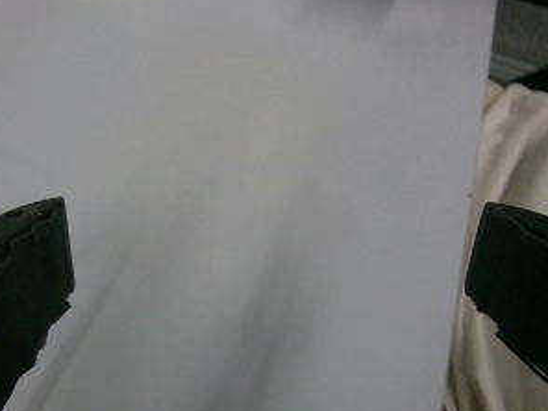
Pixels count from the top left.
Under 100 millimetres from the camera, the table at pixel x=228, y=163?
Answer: nope
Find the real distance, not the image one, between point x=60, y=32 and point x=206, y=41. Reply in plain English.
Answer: Estimated: 111 millimetres.
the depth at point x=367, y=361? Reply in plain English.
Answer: 206 millimetres or so.
